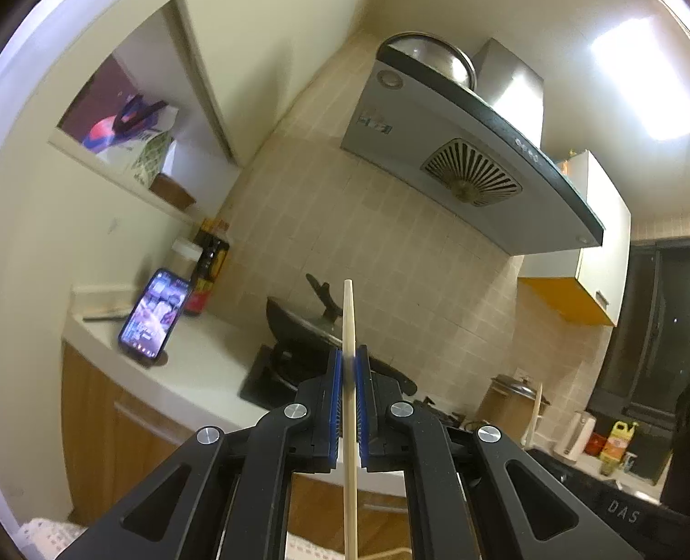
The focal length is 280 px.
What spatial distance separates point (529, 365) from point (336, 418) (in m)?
1.473

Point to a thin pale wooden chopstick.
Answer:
[350,332]

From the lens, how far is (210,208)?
0.878 m

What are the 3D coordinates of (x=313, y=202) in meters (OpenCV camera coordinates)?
(-0.112, -0.279, 0.977)

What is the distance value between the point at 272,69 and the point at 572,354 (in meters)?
1.801

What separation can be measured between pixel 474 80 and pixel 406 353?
100.3 cm

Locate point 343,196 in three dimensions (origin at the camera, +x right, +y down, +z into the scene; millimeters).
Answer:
(-7, -307, 996)

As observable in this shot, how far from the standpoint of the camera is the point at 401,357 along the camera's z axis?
1031 mm

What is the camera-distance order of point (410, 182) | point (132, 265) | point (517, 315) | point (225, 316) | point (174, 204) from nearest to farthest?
point (132, 265) < point (174, 204) < point (225, 316) < point (410, 182) < point (517, 315)

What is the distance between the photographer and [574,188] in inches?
23.69

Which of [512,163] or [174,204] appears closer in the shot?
[512,163]

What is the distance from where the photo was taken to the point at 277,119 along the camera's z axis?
917mm

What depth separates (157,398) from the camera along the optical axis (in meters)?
0.334

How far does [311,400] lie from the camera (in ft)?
0.296

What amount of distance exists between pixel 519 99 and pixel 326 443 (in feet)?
4.068

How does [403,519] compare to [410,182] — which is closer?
[403,519]

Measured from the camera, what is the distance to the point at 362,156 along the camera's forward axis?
3.298 ft

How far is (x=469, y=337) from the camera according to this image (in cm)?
108.5
